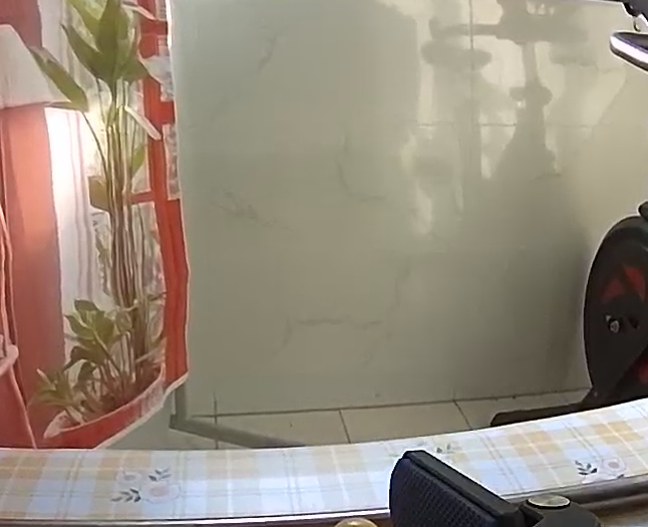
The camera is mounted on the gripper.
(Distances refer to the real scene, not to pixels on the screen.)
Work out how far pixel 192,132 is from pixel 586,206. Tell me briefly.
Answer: approx 0.98 m
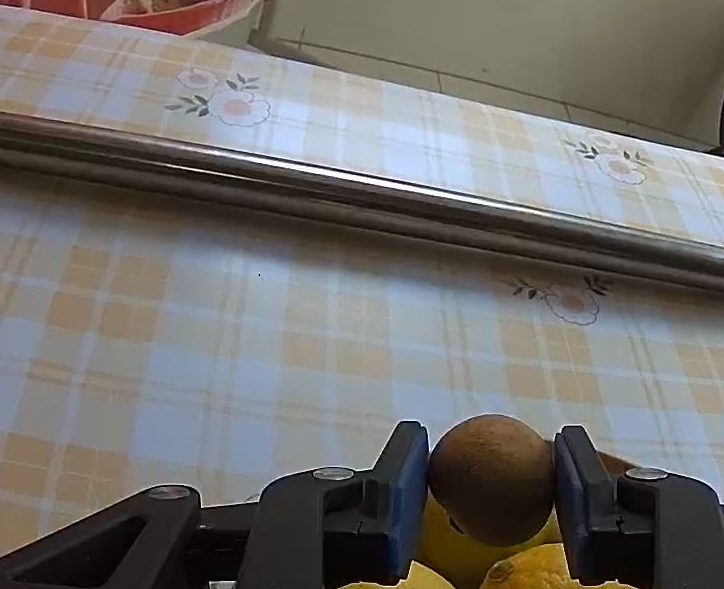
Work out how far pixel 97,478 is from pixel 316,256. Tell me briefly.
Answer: approx 0.16 m
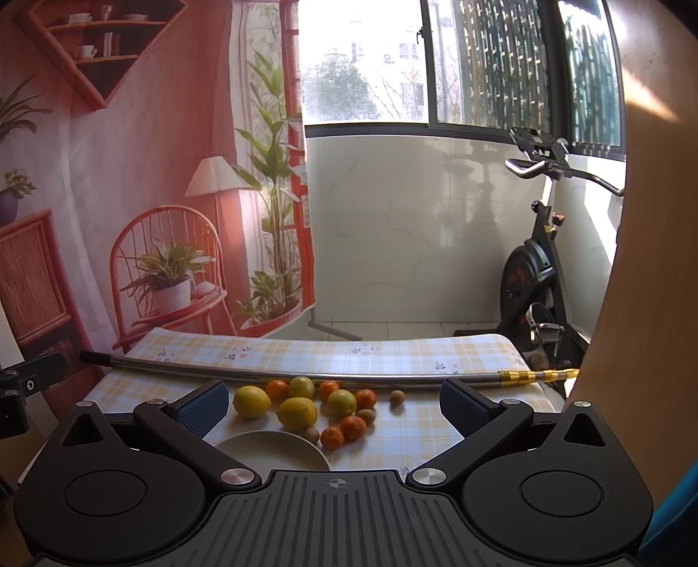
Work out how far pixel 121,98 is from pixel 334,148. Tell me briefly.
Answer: approx 1.00 m
